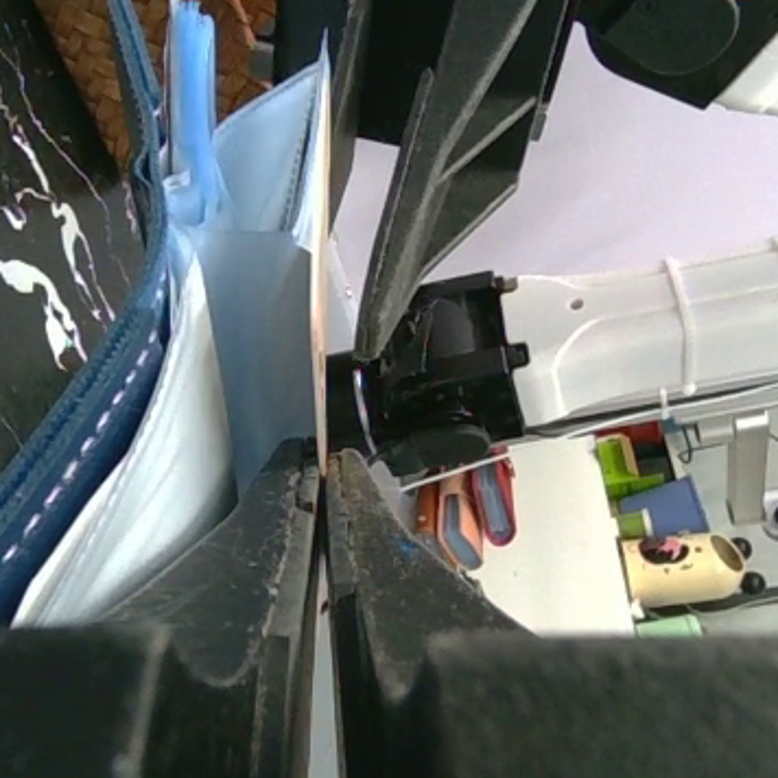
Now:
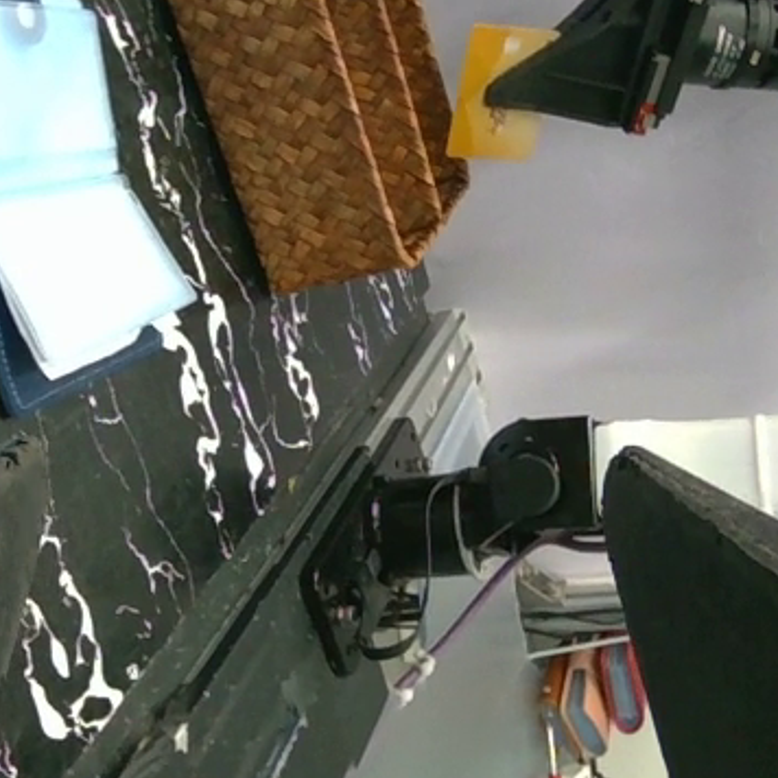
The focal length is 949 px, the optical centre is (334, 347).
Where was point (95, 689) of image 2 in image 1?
hidden
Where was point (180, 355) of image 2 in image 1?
[38, 295]
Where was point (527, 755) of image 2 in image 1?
hidden
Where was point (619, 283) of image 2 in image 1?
hidden
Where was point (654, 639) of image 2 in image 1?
on the gripper
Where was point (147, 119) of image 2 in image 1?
out of view
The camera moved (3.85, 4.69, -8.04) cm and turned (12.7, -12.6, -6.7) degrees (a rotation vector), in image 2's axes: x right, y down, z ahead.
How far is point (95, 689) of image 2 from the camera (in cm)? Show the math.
Match in image 1: hidden, so can't triangulate
Depth by eye ≈ 34.4 cm
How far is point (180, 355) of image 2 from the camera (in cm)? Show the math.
Match in image 1: (38, 295)
Lens distortion: small
Corrected for the turn = (38, 295) rotated by (-12.7, 12.6, 6.7) degrees = (250, 484)
Parallax in y = 484 − 355 = 129 px
Pixels from centre = 484 − 347 = 137 px
Depth = (focal length × move down − pixels from centre × move ahead) ÷ parallax = (949 × 4.69 − 137 × (-8.04)) ÷ 129 = (4450.81 − (-1101.48)) ÷ 129 = 5552.29 ÷ 129 = 43.0 cm
